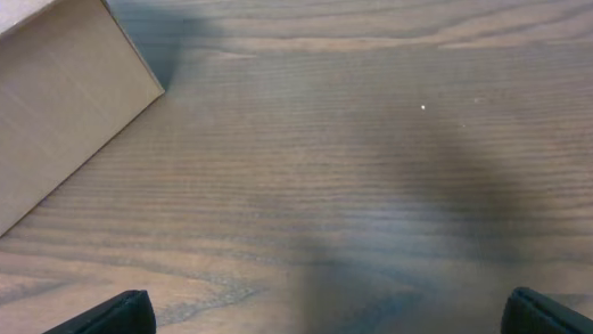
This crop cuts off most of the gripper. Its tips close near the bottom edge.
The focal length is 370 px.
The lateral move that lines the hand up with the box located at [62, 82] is sixteen centimetres to the left.
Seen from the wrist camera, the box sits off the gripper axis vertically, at four centimetres up.
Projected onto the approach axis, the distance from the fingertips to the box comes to fifteen centimetres.
